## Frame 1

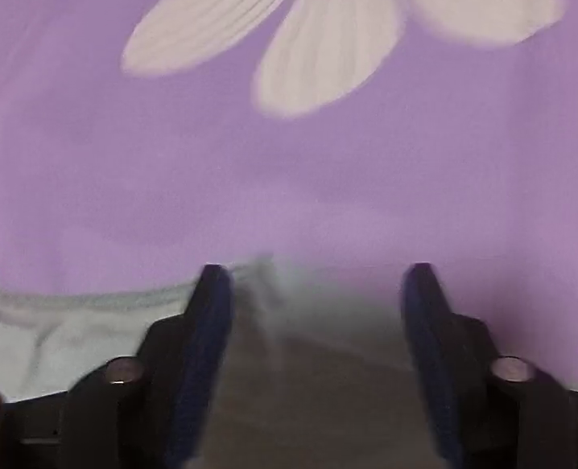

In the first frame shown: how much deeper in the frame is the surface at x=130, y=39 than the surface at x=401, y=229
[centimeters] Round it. The surface at x=130, y=39 is farther by 7cm.
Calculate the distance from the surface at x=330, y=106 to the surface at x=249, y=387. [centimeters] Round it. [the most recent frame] roughly 10cm
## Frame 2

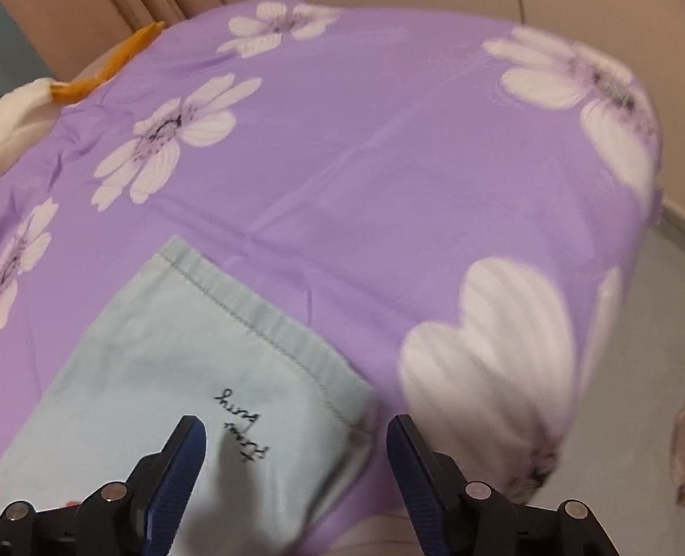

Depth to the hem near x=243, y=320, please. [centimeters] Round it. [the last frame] It's roughly 15cm from the lens.
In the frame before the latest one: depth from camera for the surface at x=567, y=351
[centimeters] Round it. Roughly 12cm.
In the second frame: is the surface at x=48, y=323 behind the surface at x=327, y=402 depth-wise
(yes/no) Yes.
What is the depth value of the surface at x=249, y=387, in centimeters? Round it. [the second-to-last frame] About 14cm from the camera.
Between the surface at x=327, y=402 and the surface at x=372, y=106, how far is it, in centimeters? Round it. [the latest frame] ~20cm
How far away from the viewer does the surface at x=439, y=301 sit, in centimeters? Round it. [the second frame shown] The camera is 14cm from the surface at x=439, y=301.
